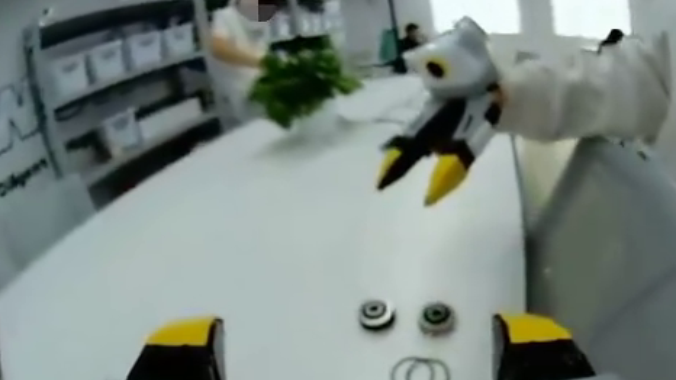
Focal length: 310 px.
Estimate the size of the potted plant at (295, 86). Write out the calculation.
Physical size ≈ 28.6 cm
Opposite edges: (266, 113), (333, 53)
Apparent size = √((333 − 266)² + (113 − 53)²) = 90 px
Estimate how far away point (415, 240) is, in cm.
47.0
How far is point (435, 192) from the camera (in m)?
0.273
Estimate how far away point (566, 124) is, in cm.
31.1
